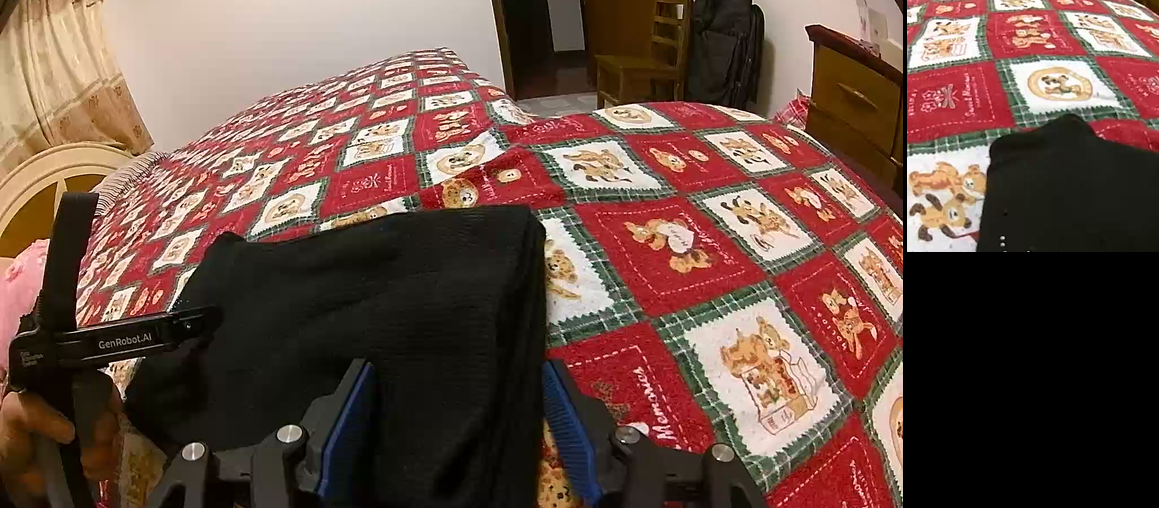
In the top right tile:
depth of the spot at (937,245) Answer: 5 inches
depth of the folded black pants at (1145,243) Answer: 4 inches
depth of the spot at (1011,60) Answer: 10 inches
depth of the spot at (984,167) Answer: 6 inches
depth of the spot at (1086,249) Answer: 4 inches
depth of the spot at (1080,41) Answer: 11 inches
